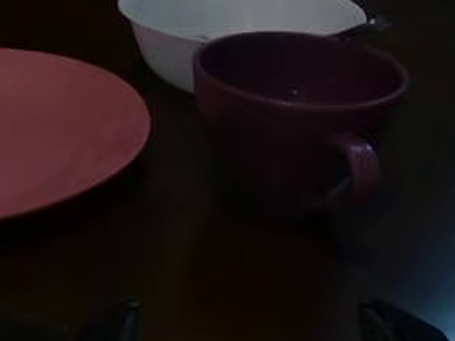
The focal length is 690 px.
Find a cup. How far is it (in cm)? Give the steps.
Pixel: (293, 104)
Edge pixels: (205, 121), (384, 121)
Apparent span = 384 - 205 = 179 px
Physical span ≈ 7.8 cm
Distance = focal length * physical span / apparent span = 690 * 7.8 / 179 = 30.1 cm
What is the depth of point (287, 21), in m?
0.507
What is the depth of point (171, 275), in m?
0.283
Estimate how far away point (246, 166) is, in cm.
31.1
